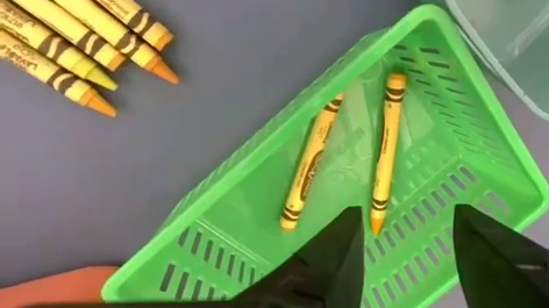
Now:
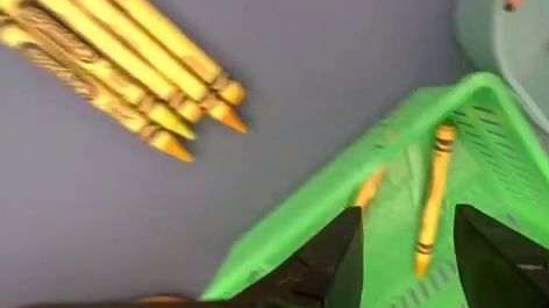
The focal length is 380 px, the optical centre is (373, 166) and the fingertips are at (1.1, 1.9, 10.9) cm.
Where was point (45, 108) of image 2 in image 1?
out of view
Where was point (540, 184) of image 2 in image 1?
[491, 130]
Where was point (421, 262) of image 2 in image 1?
[377, 219]
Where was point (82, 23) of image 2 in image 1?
out of view
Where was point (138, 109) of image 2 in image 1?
[43, 54]
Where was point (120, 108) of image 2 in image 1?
[20, 53]
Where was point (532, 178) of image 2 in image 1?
[483, 124]
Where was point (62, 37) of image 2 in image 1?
out of view
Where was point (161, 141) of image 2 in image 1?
[77, 92]
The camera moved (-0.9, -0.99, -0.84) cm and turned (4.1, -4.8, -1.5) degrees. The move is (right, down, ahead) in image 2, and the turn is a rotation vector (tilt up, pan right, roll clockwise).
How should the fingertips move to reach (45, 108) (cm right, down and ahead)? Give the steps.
In image 1: out of view, so can't triangulate
Estimated depth ≈ 15.5 cm
Right of the camera ≈ -13.6 cm
Down from the camera ≈ -2.4 cm
From the fingertips = (right, down, depth) - fingertips = (-13.6, -2.4, 15.5) - (1.1, 1.9, 10.9) = (-14.7, -4.3, 4.6) cm
Would the fingertips close on that exact spot? no
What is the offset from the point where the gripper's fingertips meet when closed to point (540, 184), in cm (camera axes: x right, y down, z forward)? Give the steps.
In image 1: (491, 130)
Lens distortion: small
Without the rotation = (491, 130) rotated by (-4.1, 4.8, 1.5) degrees = (527, 160)
Disparity in y = 160 - 184 = -24 px
Pixels from centre = 160 - 166 = -6 px
Depth = (focal length * move down - pixels from centre * move ahead) / disparity = (380 * (-0.99) - (-6) * (-0.84)) / (-24) = (-376.2 - 5.04) / (-24) = -381.24 / (-24) = 15.9 cm
Right of the camera = (x - centre x) * depth / focal length = (540 - 373) * 15.9 / 380 = 7.0 cm
Down from the camera = (y - centre y) * depth / focal length = (184 - 166) * 15.9 / 380 = 0.8 cm
From the fingertips = (right, down, depth) - fingertips = (7.0, 0.8, 15.9) - (1.1, 1.9, 10.9) = (5.9, -1.1, 5.0) cm
Would the fingertips close on that exact spot? no
